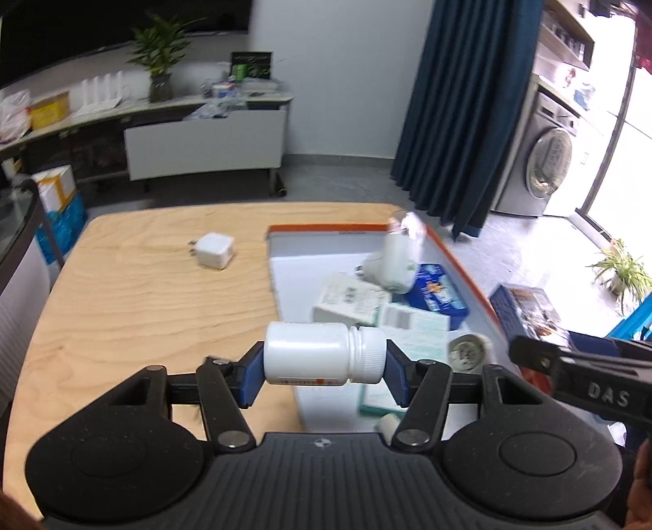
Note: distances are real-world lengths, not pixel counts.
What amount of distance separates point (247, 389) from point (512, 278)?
1.36m

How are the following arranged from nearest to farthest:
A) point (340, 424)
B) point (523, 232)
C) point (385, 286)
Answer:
point (340, 424), point (385, 286), point (523, 232)

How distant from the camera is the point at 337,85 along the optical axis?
4.515 feet

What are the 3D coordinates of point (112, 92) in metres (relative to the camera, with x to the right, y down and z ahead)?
(-1.005, -0.874, 0.972)

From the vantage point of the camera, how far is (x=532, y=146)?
134.5 centimetres

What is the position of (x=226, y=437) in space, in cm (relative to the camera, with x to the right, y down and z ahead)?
(-2.3, 3.7, 6.1)

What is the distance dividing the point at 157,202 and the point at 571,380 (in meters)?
1.45

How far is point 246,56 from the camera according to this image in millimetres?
1085

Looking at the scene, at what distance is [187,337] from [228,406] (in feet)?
0.80

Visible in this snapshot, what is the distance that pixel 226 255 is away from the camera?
0.37m

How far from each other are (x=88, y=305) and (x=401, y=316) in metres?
0.36

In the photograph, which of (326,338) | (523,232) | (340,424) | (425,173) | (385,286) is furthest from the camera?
(523,232)

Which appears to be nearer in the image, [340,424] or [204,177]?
[340,424]

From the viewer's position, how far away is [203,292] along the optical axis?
1.104 ft

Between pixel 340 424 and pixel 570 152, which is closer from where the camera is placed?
pixel 340 424

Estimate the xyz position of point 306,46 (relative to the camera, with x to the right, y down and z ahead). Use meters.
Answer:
(-0.091, -1.136, 1.180)

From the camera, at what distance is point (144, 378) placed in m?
0.08

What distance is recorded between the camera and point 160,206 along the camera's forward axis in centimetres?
116.6

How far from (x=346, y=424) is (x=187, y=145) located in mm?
1069

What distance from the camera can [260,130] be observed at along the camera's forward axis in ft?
3.33

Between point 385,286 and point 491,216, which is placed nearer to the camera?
point 385,286

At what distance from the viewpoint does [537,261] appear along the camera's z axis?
4.386ft

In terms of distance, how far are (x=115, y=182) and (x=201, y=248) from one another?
53.08 inches
